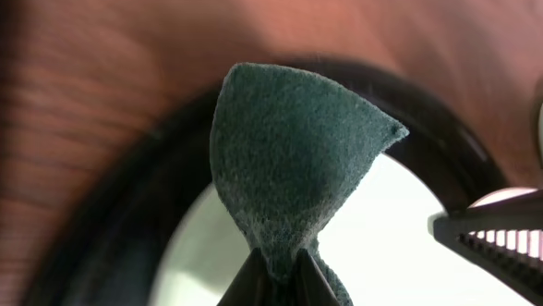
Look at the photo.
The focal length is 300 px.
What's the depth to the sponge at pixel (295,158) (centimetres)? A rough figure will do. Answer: Around 9 centimetres
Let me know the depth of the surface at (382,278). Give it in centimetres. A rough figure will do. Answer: Around 21 centimetres
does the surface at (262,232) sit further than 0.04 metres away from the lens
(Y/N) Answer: Y
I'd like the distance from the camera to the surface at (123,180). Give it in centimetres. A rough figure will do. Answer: Around 15 centimetres
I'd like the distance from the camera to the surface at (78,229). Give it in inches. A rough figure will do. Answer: Around 6 inches
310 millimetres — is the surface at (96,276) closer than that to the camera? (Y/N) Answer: Y
